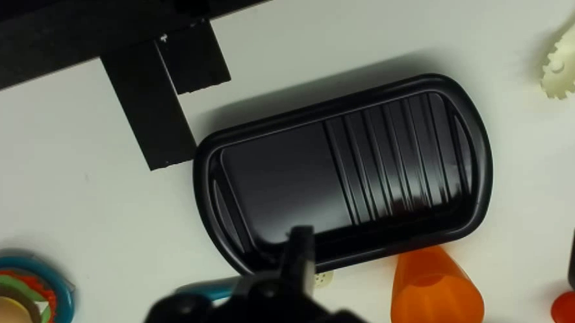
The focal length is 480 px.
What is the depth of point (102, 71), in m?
0.403
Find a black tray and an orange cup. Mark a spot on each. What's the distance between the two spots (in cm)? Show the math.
Black tray: pixel (364, 166), depth ~ 43.1 cm
Orange cup: pixel (437, 312), depth ~ 44.2 cm
Offset in the image plane ~ 15.1 cm
Depth offset = 44.2 - 43.1 = 1.1 cm
Straight-line distance = sqrt(offset in the image plane**2 + depth offset**2) = sqrt(15.1**2 + 1.1**2) = 15.1 cm
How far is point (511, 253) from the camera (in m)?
0.470
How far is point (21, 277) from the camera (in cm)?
45.0
